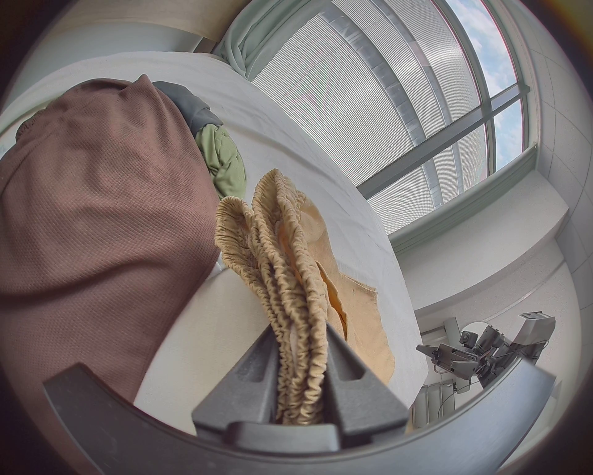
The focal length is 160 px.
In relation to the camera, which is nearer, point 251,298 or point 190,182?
point 190,182

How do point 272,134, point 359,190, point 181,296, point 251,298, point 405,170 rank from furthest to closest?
point 359,190
point 405,170
point 272,134
point 251,298
point 181,296

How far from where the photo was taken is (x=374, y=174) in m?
1.350

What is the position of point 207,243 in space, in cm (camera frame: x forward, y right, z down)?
(14.4, -8.6, 0.5)

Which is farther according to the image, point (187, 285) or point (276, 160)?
point (276, 160)

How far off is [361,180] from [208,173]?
4.883 feet

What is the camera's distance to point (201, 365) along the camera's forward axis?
10.4 cm

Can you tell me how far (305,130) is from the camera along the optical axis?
1.033 m

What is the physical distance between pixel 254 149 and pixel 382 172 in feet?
4.550

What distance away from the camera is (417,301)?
155.3 centimetres

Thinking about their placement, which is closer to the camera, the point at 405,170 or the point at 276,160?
the point at 276,160

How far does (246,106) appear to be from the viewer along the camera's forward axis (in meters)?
0.434

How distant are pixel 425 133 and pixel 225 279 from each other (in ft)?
5.695

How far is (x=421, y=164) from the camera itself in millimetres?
1112

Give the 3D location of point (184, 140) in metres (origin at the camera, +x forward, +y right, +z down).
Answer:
(0.151, -0.135, -0.118)

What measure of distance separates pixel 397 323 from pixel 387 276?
0.225 meters

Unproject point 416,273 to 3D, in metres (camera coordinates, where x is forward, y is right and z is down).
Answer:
(1.680, 1.505, 0.448)

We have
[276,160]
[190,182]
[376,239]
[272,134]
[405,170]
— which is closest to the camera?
[190,182]

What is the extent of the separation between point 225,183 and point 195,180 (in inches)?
1.92

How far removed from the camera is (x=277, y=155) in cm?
40.6

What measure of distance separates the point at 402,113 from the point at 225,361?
1.600 metres

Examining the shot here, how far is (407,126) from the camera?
972 mm

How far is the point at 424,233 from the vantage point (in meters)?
1.599
